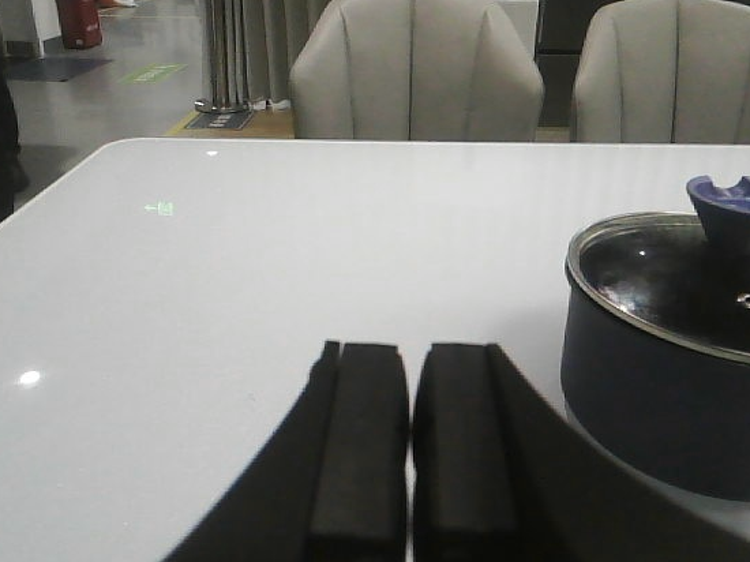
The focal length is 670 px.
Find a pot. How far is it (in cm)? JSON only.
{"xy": [707, 371], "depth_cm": 30.7}
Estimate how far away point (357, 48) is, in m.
1.272
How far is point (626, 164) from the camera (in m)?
0.828
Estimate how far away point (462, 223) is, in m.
0.647
